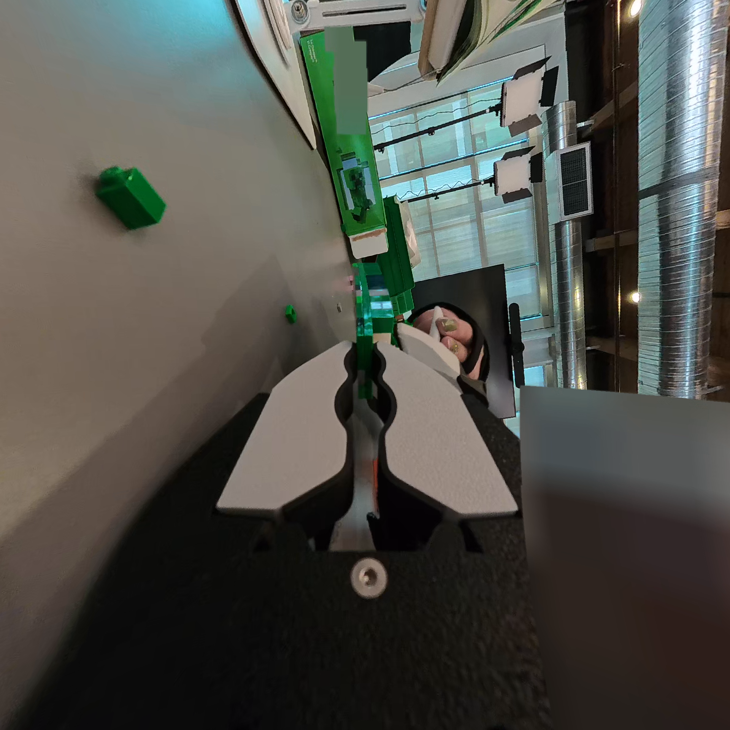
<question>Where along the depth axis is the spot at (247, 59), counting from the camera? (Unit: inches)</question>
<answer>Roughly 7.6 inches.</answer>
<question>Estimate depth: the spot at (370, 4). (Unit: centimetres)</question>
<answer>About 31.6 centimetres from the camera.</answer>
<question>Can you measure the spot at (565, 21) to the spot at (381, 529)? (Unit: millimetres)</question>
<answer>Straight line: 5270 millimetres.</answer>
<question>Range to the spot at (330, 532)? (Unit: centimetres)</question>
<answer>It's 17.5 centimetres away.</answer>
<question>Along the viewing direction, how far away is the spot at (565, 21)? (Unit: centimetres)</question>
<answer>Somewhere near 325.3 centimetres.</answer>
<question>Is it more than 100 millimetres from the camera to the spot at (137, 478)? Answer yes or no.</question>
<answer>No.</answer>
